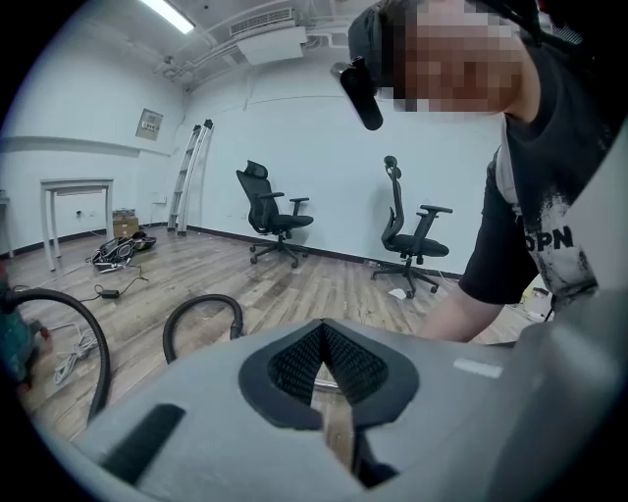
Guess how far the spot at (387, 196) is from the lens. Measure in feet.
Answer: ~5.2 ft
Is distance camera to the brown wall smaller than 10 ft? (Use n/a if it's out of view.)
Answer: n/a
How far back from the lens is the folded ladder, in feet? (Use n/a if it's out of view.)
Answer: ~5.7 ft
